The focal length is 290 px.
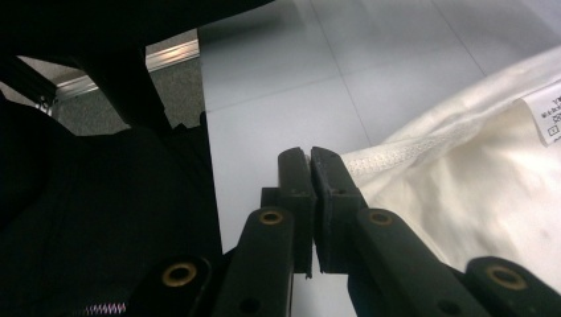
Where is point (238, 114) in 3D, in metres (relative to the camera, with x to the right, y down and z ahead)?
(-0.030, -0.032, 0.214)

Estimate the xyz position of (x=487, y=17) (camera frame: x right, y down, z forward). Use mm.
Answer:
(158, -107, 218)

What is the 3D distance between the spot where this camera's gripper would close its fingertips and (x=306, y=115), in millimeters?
99

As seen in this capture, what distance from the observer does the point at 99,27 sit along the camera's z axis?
205mm

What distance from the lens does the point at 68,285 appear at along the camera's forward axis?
17.3 centimetres

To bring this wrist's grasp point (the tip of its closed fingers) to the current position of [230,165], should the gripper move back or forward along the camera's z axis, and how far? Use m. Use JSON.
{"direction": "forward", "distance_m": 0.085}

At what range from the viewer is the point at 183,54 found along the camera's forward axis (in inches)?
44.70

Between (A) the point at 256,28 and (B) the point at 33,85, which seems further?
(B) the point at 33,85

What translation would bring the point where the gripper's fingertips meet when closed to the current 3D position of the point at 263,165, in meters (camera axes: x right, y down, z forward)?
(-0.019, -0.001, 0.080)

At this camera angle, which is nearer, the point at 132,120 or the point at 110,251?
the point at 110,251

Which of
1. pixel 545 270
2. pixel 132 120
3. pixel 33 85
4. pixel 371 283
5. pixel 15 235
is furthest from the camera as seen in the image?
pixel 33 85

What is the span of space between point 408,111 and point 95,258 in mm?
225

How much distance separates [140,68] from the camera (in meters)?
0.367

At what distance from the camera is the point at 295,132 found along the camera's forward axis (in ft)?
0.653

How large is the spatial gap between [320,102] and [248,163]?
0.068 m

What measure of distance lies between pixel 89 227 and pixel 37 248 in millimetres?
35

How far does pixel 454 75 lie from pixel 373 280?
7.43 inches

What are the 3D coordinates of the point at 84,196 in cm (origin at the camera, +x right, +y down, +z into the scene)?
(-14.7, 2.9, 21.4)

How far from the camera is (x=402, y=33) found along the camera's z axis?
0.224 metres

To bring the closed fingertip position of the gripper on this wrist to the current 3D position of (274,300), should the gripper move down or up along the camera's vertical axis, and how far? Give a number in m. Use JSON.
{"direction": "down", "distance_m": 0.018}

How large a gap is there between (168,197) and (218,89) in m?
0.092

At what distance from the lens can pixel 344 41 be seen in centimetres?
23.0

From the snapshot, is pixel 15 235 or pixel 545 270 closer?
pixel 545 270

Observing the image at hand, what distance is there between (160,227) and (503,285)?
0.627 ft

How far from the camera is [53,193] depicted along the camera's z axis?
21.9 centimetres

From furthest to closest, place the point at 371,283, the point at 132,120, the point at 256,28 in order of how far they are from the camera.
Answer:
1. the point at 132,120
2. the point at 256,28
3. the point at 371,283

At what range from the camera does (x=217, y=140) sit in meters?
0.207
